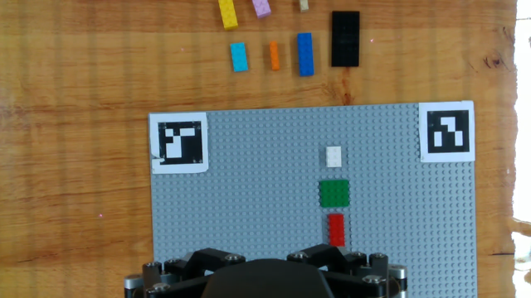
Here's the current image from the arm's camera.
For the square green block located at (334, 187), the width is 3.3 cm.
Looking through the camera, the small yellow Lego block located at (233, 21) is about 43.2 cm away.
